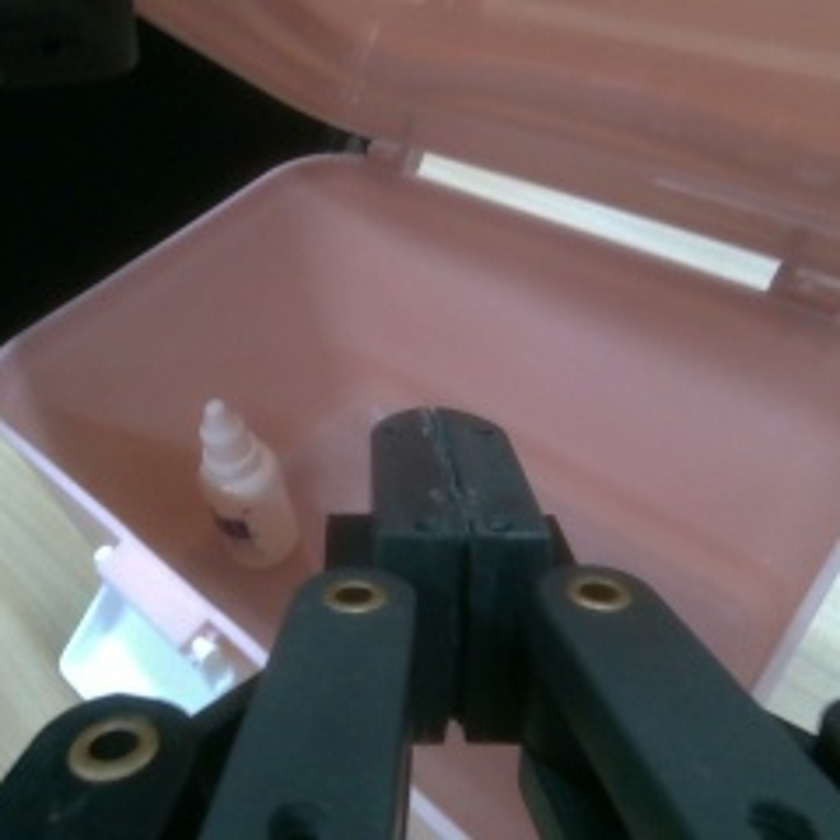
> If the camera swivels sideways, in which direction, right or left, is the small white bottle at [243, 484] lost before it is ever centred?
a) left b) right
b
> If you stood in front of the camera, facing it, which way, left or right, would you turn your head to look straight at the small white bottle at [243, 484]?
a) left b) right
b
